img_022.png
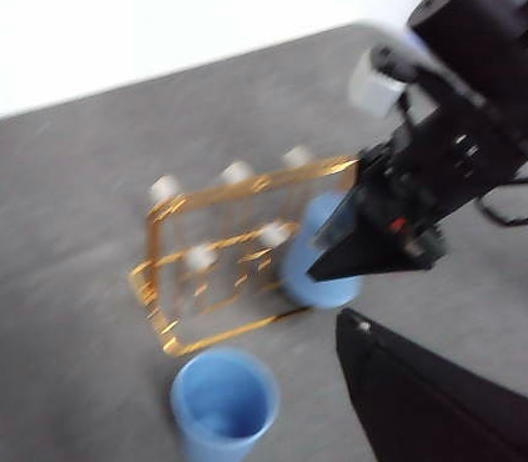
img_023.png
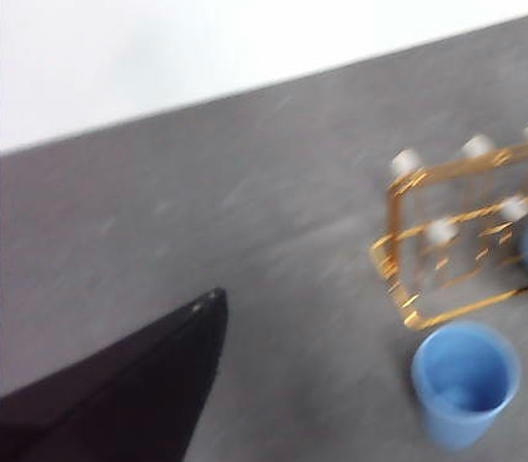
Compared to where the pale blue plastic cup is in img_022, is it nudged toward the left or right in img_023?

right

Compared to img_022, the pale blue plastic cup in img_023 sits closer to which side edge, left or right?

right

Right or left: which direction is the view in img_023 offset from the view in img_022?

left

